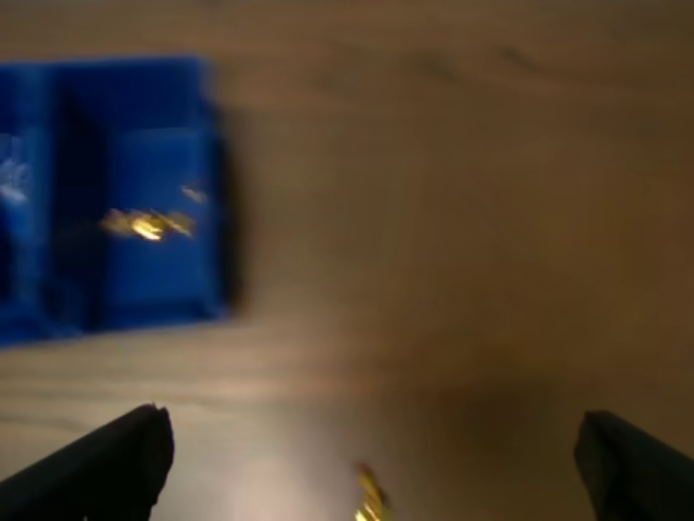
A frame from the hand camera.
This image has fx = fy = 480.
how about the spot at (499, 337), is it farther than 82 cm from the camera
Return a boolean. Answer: false
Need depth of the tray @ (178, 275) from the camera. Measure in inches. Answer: Approximately 13.8 in.
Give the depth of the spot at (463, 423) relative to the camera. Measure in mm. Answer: Roughly 337 mm from the viewpoint.
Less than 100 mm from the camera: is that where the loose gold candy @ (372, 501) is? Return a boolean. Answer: false
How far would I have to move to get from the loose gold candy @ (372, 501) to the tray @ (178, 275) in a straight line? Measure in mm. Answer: About 209 mm apart.
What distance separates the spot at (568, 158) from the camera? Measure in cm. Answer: That's 39.2 cm.
